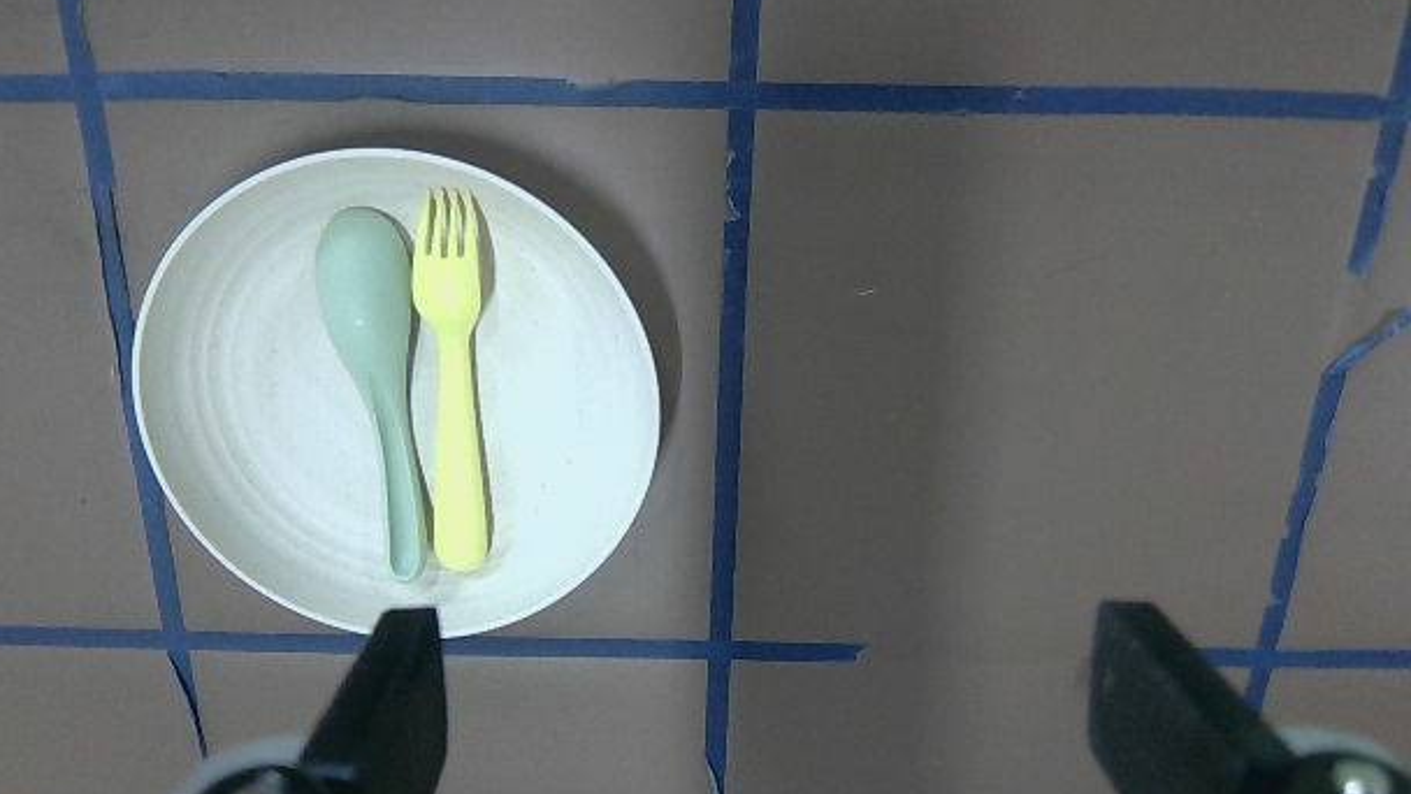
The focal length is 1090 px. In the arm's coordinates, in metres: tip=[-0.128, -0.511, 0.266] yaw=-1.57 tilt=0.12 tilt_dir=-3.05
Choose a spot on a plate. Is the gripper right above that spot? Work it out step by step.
Plate: at (254, 423)
Going straight down, the gripper lands at: (724, 243)
Error right in the picture ~ -0.191 m
Error up in the picture ~ -0.072 m
Picture right, in the arm's axes = (cos(yaw), sin(yaw)) = (cos(-1.57), sin(-1.57)) = (0.001, -1.000)
Picture up, in the arm's axes = (-sin(yaw), cos(yaw)) = (1.000, 0.001)
Move = error right * picture right + error up * picture up = -0.191 * (0.001, -1.000) + (-0.072) * (1.000, 0.001) = (-0.072, 0.191) m
Target = tip + move = (-0.128, -0.511) + (-0.072, 0.191) = (-0.200, -0.320) m
Length of the move = sqrt((-0.072)**2 + 0.191**2) = 0.204 m
Lined up (within 0.02 m)? 0.204 >= 0.02, so no
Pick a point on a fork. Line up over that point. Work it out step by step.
Fork: at (449, 268)
Going straight down, the gripper lands at: (724, 243)
Error right in the picture ~ -0.102 m
Error up in the picture ~ -0.004 m
Picture right, in the arm's axes = (cos(yaw), sin(yaw)) = (cos(-1.57), sin(-1.57)) = (0.001, -1.000)
Picture up, in the arm's axes = (-sin(yaw), cos(yaw)) = (1.000, 0.001)
Move = error right * picture right + error up * picture up = -0.102 * (0.001, -1.000) + (-0.004) * (1.000, 0.001) = (-0.004, 0.102) m
Target = tip + move = (-0.128, -0.511) + (-0.004, 0.102) = (-0.132, -0.409) m
Length of the move = sqrt((-0.004)**2 + 0.102**2) = 0.102 m
Lined up before the move (within 0.02 m)? 0.102 >= 0.02, so no
